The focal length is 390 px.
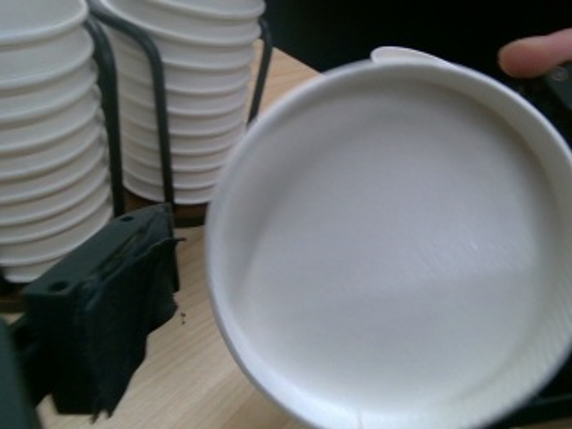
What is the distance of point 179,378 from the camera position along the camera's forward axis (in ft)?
0.666

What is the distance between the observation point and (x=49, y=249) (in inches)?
8.00

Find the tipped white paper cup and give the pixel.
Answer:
[401, 251]

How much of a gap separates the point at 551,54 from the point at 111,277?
5.33 inches

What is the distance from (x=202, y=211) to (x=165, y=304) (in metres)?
0.195

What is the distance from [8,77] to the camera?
0.475 ft

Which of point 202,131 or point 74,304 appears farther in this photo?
point 202,131

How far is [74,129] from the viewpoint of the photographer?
6.98 inches

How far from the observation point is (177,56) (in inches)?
8.16

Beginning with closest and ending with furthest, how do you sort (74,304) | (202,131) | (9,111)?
(74,304)
(9,111)
(202,131)

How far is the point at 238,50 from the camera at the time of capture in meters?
0.222

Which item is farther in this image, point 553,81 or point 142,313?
point 553,81

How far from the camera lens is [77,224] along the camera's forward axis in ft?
0.680

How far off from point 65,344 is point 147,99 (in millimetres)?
185

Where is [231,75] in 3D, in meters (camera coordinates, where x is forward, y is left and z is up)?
(0.230, 0.032, 0.082)

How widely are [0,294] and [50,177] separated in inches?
2.93

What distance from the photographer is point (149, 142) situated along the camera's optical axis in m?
0.242

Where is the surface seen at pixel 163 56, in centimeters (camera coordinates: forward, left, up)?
(20.6, 6.4, 8.3)
